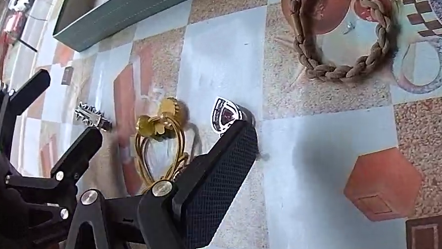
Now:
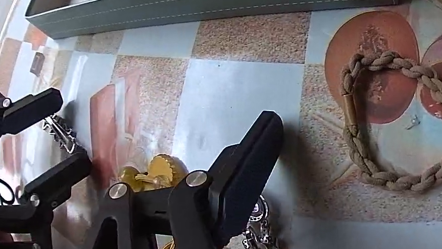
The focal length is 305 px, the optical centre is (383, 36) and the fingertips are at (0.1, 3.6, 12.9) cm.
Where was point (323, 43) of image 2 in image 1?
out of view
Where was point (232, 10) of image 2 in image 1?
out of view
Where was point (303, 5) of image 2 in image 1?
out of view
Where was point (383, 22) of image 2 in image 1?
out of view
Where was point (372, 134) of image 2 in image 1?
[317, 42]
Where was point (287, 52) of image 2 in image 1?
[254, 0]
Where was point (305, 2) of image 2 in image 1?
out of view
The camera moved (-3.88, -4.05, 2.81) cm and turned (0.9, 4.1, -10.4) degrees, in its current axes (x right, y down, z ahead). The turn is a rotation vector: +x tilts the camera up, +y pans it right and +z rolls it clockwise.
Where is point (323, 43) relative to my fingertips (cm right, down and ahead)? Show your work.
In image 1: out of view, so can't triangulate
Depth ~ 13.7 cm
Right of the camera = (x - centre x) * depth / focal length = (323 - 383) * 13.7 / 305 = -2.7 cm
Down from the camera = (y - centre y) * depth / focal length = (43 - 36) * 13.7 / 305 = 0.3 cm
From the fingertips = (right, down, depth) - fingertips = (-2.7, 0.3, 13.7) - (0.1, 3.6, 12.9) = (-2.8, -3.3, 0.8) cm
Would the fingertips close on that exact spot? no
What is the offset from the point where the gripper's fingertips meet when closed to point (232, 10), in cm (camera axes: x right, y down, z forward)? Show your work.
In image 1: out of view, so can't triangulate
Depth ~ 13.7 cm
Right of the camera ~ -7.5 cm
Down from the camera ~ -1.3 cm
From the fingertips = (right, down, depth) - fingertips = (-7.5, -1.3, 13.7) - (0.1, 3.6, 12.9) = (-7.6, -4.9, 0.8) cm
Would the fingertips close on that exact spot? no
